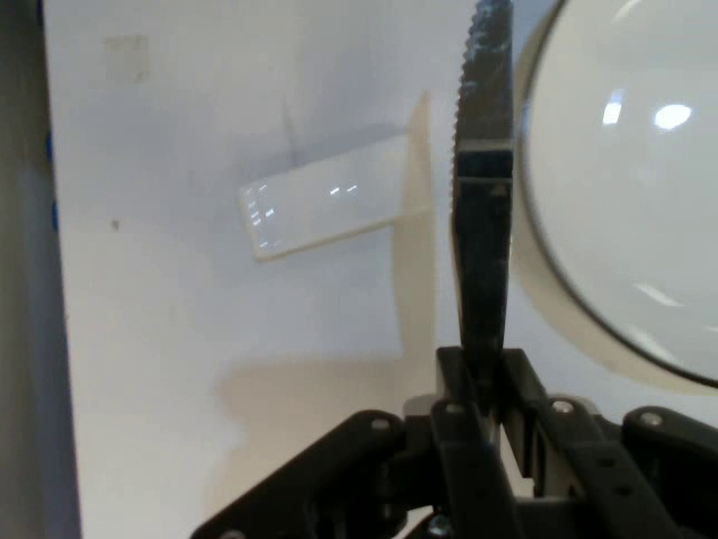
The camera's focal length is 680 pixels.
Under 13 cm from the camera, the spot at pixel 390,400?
no
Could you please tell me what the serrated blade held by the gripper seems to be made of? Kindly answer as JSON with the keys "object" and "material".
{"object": "serrated blade", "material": "metal"}
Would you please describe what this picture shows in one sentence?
A black robotic gripper holds a knife with a serrated edge above a white surface, with a small white block to its left and part of a round white dish with a dark rim to its right.
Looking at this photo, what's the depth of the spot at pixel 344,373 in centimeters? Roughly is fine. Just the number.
28
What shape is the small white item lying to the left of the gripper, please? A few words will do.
Rectangular, like a flat bar
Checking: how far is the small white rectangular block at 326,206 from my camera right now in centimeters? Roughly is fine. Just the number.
27
